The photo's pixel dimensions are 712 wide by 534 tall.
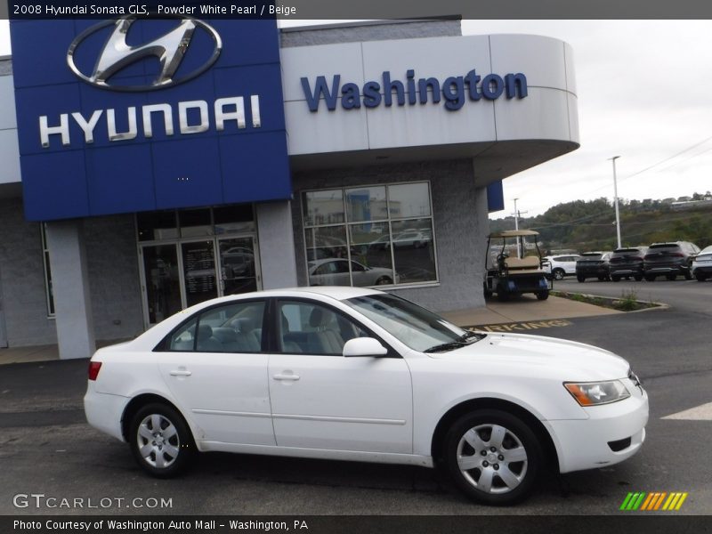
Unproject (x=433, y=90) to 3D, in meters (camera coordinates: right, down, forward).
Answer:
(1.61, -3.66, 13.21)

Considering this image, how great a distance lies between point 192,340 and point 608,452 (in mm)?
3287

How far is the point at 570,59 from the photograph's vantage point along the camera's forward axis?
46.7 ft

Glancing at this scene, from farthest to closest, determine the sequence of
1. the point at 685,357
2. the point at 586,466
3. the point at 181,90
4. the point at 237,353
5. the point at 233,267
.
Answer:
the point at 233,267, the point at 181,90, the point at 685,357, the point at 237,353, the point at 586,466

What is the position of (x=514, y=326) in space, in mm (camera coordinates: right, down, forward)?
(3212, 1197, 12891)

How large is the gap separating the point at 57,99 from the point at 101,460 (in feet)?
29.8

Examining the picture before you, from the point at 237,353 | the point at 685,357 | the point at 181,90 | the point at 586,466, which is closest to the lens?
the point at 586,466

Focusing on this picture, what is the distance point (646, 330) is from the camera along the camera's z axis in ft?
37.6

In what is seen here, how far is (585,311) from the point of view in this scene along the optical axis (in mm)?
14570

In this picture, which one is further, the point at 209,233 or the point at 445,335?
the point at 209,233

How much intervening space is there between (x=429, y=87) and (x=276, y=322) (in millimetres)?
9427

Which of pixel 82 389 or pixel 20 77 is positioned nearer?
pixel 82 389

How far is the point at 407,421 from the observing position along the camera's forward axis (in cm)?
447

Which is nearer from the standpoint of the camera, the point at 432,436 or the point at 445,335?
the point at 432,436

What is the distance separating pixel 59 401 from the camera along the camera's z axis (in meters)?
8.89

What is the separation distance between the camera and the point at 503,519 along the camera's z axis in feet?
13.5

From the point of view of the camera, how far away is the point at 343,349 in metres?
4.76

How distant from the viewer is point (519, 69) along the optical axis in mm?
13344

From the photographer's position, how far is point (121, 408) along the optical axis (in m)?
5.38

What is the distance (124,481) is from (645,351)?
25.3ft

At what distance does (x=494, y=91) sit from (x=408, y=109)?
1836 millimetres

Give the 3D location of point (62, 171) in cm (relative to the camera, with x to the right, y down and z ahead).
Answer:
(-574, -187, 1248)

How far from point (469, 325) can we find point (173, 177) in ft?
21.8
